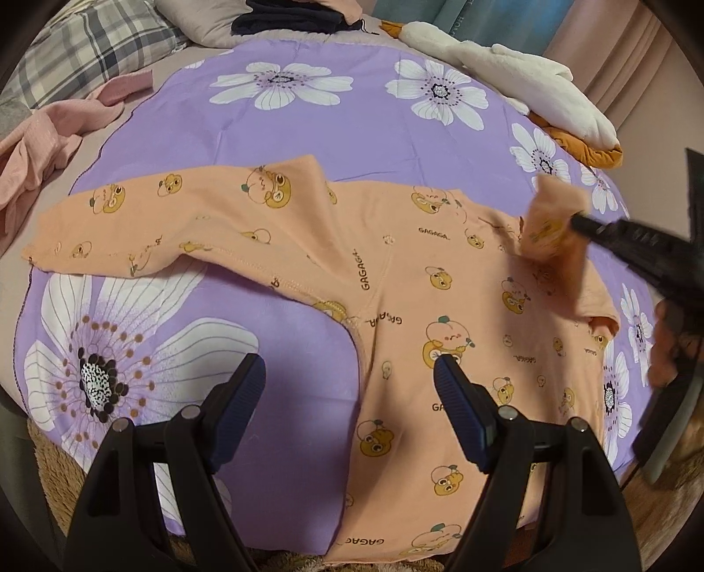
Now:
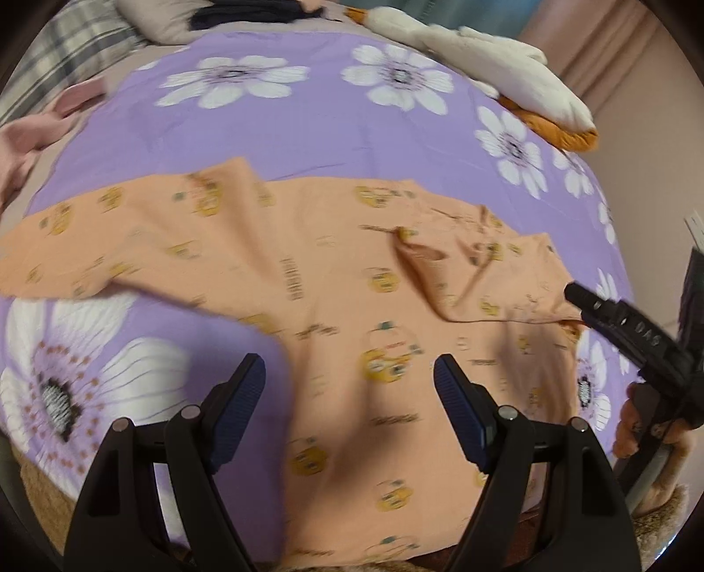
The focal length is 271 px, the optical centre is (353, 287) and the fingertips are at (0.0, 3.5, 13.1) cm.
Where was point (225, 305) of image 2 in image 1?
[299, 290]
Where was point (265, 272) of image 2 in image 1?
[334, 263]
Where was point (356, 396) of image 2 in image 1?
[417, 382]
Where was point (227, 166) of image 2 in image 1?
[296, 162]
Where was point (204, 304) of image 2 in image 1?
[278, 288]
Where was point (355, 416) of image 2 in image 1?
[417, 401]
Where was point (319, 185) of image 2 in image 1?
[378, 189]
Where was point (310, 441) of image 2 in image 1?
[377, 423]
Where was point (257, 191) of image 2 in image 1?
[326, 188]
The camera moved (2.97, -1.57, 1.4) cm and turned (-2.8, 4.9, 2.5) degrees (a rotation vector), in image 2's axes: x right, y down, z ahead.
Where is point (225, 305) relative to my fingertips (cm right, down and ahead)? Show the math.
Same point in image 1: (299, 290)
Lens distortion: too large to triangulate
Depth ~ 15.1 cm
Right of the camera ~ -7.8 cm
Down from the camera ~ 1.1 cm
Offset = (right, down, depth) - fingertips = (-7.8, 1.1, 15.1) - (0.0, 3.5, 13.1) = (-7.8, -2.4, 2.0) cm
Would closing now pinch that exact spot? no
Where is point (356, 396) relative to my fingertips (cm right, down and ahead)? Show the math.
Same point in image 1: (417, 382)
Lens distortion: too large to triangulate
Depth ~ 16.2 cm
Right of the camera ~ 0.2 cm
Down from the camera ~ 6.9 cm
Offset = (right, down, depth) - fingertips = (0.2, 6.9, 16.2) - (0.0, 3.5, 13.1) = (0.2, 3.4, 3.1) cm
Would closing now pinch that exact spot? no
